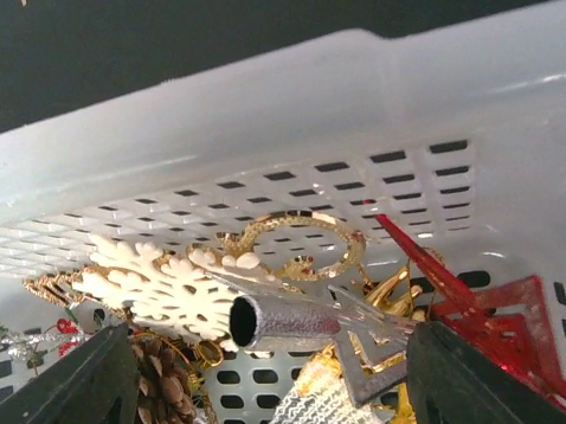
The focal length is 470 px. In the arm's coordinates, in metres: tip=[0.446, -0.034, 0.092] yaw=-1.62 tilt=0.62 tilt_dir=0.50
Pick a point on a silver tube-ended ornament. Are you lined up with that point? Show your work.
Silver tube-ended ornament: at (288, 321)
Going straight down, the gripper lands at: (297, 328)
Error right in the image ≈ -0.002 m
Error up in the image ≈ 0.002 m
Image right, in the arm's axes = (cos(yaw), sin(yaw)) = (cos(-1.62), sin(-1.62)) = (-0.049, -0.999)
Image up, in the arm's axes = (-sin(yaw), cos(yaw)) = (0.999, -0.049)
Move = error right × image right + error up × image up = -0.002 × (-0.049, -0.999) + 0.002 × (0.999, -0.049) = (0.002, 0.002) m
Goal = tip + move = (0.446, -0.034) + (0.002, 0.002) = (0.448, -0.032) m
Length of the move = √(0.002² + 0.002²) = 0.003 m
Lined up (within 0.02 m)? 0.003 < 0.02, so yes
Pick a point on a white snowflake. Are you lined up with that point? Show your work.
White snowflake: at (152, 287)
Going straight down, the gripper lands at: (297, 328)
Error right in the image ≈ -0.053 m
Error up in the image ≈ 0.005 m
Image right, in the arm's axes = (cos(yaw), sin(yaw)) = (cos(-1.62), sin(-1.62)) = (-0.049, -0.999)
Image up, in the arm's axes = (-sin(yaw), cos(yaw)) = (0.999, -0.049)
Move = error right × image right + error up × image up = -0.053 × (-0.049, -0.999) + 0.005 × (0.999, -0.049) = (0.008, 0.053) m
Goal = tip + move = (0.446, -0.034) + (0.008, 0.053) = (0.454, 0.019) m
Length of the move = √(0.008² + 0.053²) = 0.054 m
Lined up (within 0.02 m)? 0.054 ≥ 0.02, so no
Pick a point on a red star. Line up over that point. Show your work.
Red star: at (495, 309)
Going straight down, the gripper lands at: (297, 328)
Error right in the image ≈ 0.048 m
Error up in the image ≈ -0.002 m
Image right, in the arm's axes = (cos(yaw), sin(yaw)) = (cos(-1.62), sin(-1.62)) = (-0.049, -0.999)
Image up, in the arm's axes = (-sin(yaw), cos(yaw)) = (0.999, -0.049)
Move = error right × image right + error up × image up = 0.048 × (-0.049, -0.999) + (-0.002) × (0.999, -0.049) = (-0.004, -0.048) m
Goal = tip + move = (0.446, -0.034) + (-0.004, -0.048) = (0.442, -0.082) m
Length of the move = √((-0.004)² + (-0.048)²) = 0.048 m
Lined up already (within 0.02 m)? 0.048 ≥ 0.02, so no
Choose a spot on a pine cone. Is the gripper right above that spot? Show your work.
Pine cone: at (158, 403)
Going straight down, the gripper lands at: (297, 328)
Error right in the image ≈ -0.061 m
Error up in the image ≈ -0.038 m
Image right, in the arm's axes = (cos(yaw), sin(yaw)) = (cos(-1.62), sin(-1.62)) = (-0.049, -0.999)
Image up, in the arm's axes = (-sin(yaw), cos(yaw)) = (0.999, -0.049)
Move = error right × image right + error up × image up = -0.061 × (-0.049, -0.999) + (-0.038) × (0.999, -0.049) = (-0.035, 0.063) m
Goal = tip + move = (0.446, -0.034) + (-0.035, 0.063) = (0.411, 0.029) m
Length of the move = √((-0.035)² + 0.063²) = 0.072 m
Lined up (within 0.02 m)? 0.072 ≥ 0.02, so no
